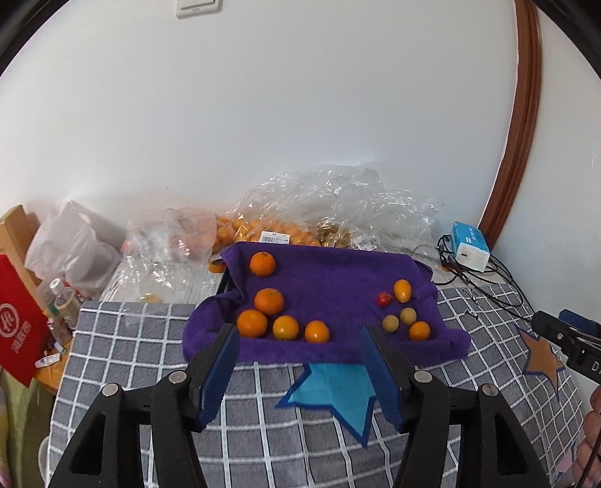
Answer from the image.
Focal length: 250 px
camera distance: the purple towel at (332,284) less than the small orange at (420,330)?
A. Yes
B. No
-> B
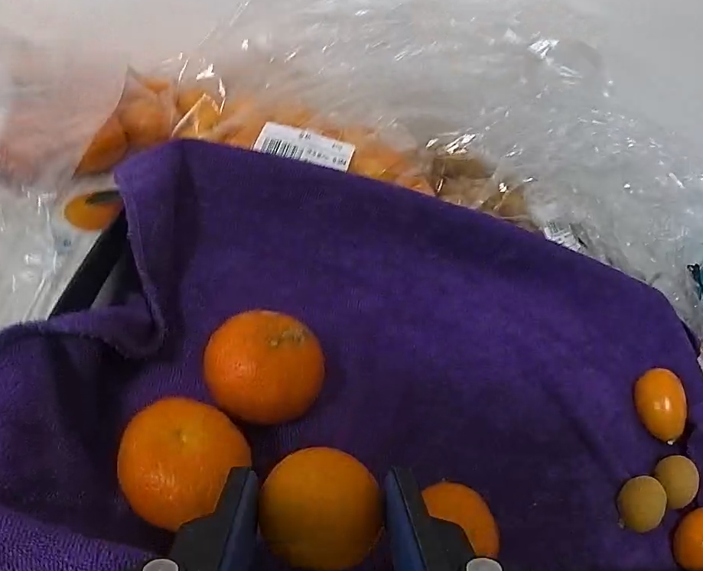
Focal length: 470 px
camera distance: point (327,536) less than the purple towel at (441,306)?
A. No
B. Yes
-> B
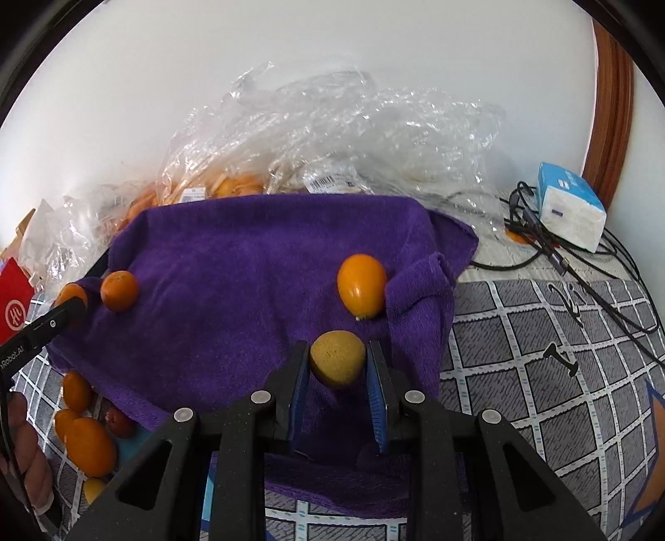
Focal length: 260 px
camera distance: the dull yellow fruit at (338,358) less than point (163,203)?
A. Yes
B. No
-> A
